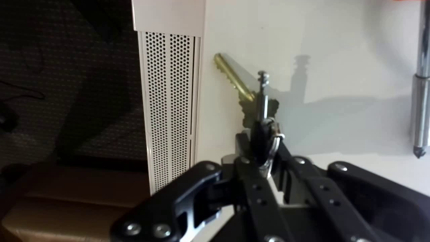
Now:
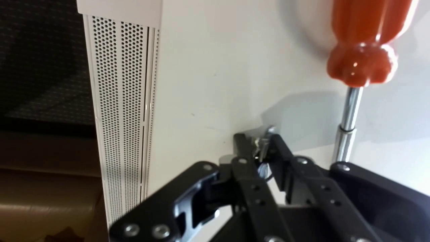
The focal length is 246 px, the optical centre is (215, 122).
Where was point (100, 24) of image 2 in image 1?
[152, 39]
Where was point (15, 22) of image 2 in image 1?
[84, 70]
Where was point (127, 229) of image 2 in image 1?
on the gripper
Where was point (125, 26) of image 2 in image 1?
[173, 38]
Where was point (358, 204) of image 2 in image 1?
on the gripper
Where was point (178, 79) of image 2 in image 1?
[226, 41]
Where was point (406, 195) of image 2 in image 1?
on the gripper
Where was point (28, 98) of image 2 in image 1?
[90, 136]
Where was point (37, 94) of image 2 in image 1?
[97, 132]
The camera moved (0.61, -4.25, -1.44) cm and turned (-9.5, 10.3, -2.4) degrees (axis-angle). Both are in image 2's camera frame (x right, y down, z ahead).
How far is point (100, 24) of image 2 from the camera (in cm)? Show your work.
Match in image 1: (152, 39)
Lens distortion: small
Without the rotation = (152, 39) rotated by (9.5, -10.3, 2.4) degrees = (100, -21)
Disparity in y = -21 − 24 = -45 px
Pixels from centre = -21 − 122 = -143 px
Depth = (focal length × move down − pixels from centre × move ahead) ÷ disparity = (246 × (-4.25) − (-143) × (-1.44)) ÷ (-45) = (-1045.5 − 205.92) ÷ (-45) = -1251.42 ÷ (-45) = 27.8 cm
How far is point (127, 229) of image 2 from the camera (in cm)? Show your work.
Match in image 1: it moves with the camera, so can't triangulate
Depth by eye ≈ 8.2 cm
